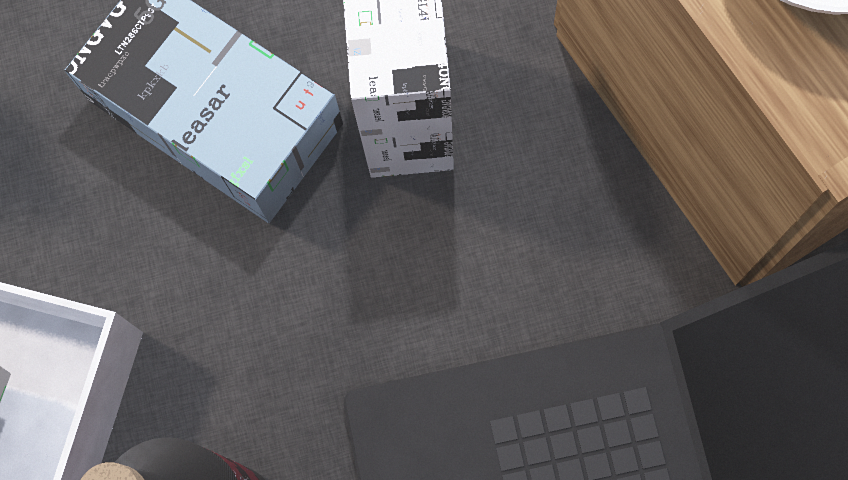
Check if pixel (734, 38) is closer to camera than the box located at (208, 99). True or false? true
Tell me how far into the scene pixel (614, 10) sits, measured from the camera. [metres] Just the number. 0.828
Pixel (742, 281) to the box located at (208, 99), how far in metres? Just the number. 0.400
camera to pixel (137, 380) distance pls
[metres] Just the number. 0.921
